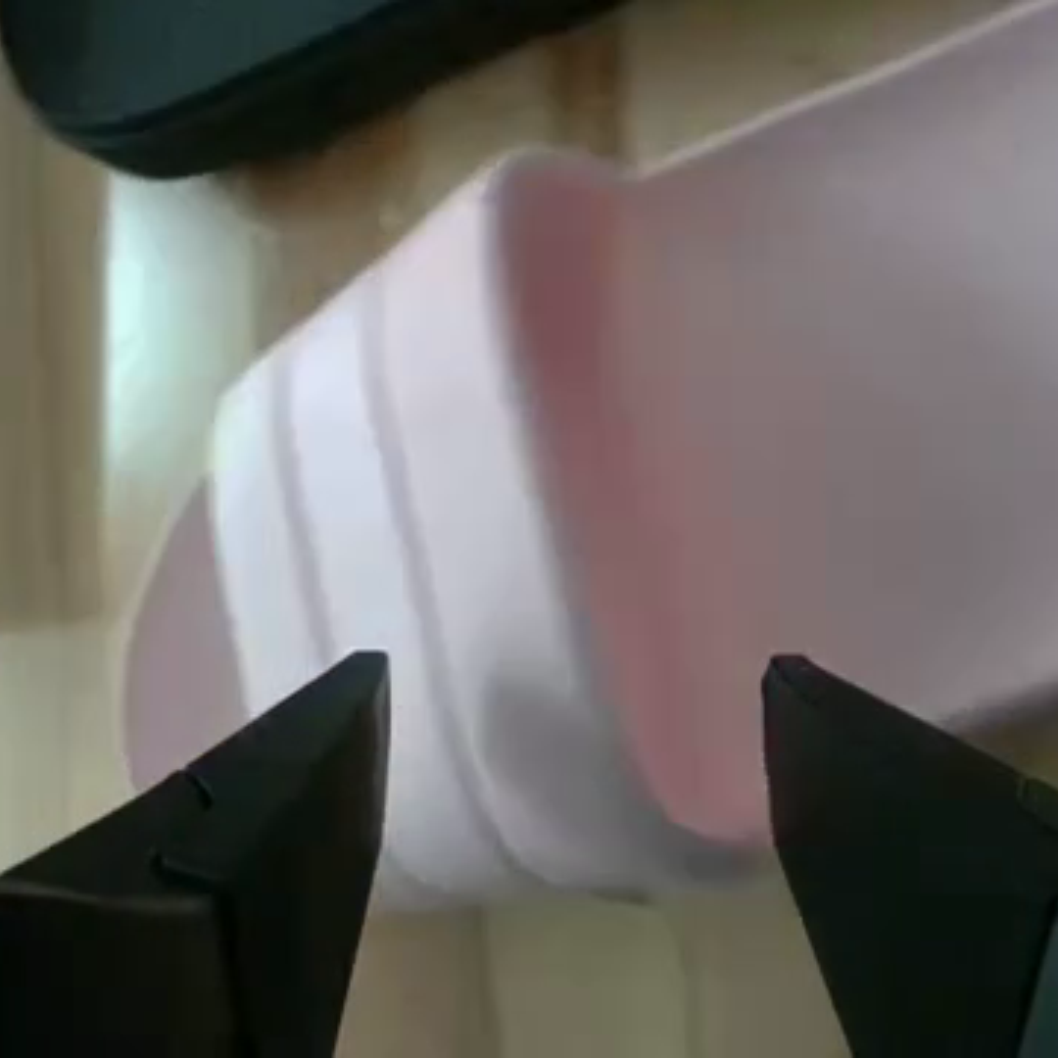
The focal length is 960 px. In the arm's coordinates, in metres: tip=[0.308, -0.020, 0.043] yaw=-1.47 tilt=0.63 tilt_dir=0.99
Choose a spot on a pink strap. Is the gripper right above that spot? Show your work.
Pink strap: at (556, 559)
Spot straight below the gripper: (746, 655)
Gap right in the picture ~ -0.011 m
Gap up in the picture ~ 0.016 m
Picture right, in the arm's axes = (cos(yaw), sin(yaw)) = (cos(-1.47), sin(-1.47)) = (0.101, -0.995)
Picture up, in the arm's axes = (-sin(yaw), cos(yaw)) = (0.995, 0.101)
Move = gap right * picture right + gap up * picture up = -0.011 * (0.101, -0.995) + 0.016 * (0.995, 0.101) = (0.015, 0.013) m
Target = tip + move = (0.308, -0.020) + (0.015, 0.013) = (0.323, -0.007) m
Length of the move = sqrt(0.015**2 + 0.013**2) = 0.01985 m
Lined up (within 0.02 m)? 0.01985 < 0.02, so yes
